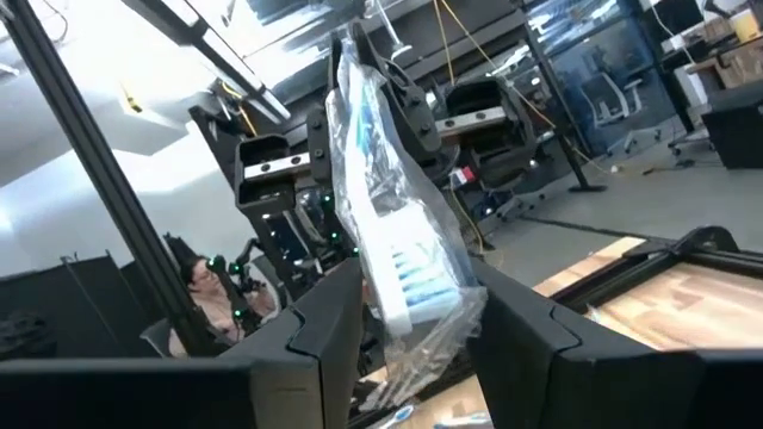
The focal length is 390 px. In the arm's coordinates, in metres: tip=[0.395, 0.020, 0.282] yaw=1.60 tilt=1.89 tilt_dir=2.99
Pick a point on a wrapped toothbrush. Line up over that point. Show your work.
Wrapped toothbrush: pixel (388, 243)
Where the gripper would land: (417, 277)
Offset right in the image ~ -0.002 m
Offset up in the image ~ -0.014 m (measured parallel to the ground, though from here the point appears above the landing spot)
Image right, in the arm's axes = (cos(yaw), sin(yaw)) = (cos(1.60), sin(1.60)) = (-0.029, 1.000)
Image up, in the arm's axes = (-sin(yaw), cos(yaw)) = (-1.000, -0.029)
Move = offset right * image right + offset up * image up = -0.002 * (-0.029, 1.000) + (-0.014) * (-1.000, -0.029) = (0.014, -0.002) m
New position = tip + move = (0.395, 0.020) + (0.014, -0.002) = (0.409, 0.018) m
Length of the move = sqrt(0.014**2 + (-0.002)**2) = 0.014 m
Already lined up (within 0.02 m)? 0.014 < 0.02, so yes
